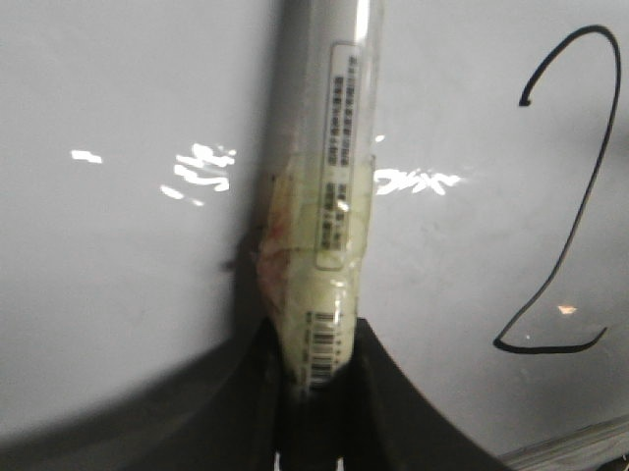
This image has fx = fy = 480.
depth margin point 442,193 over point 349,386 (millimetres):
47
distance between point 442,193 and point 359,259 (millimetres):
54
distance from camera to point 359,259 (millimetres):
96
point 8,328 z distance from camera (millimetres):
95
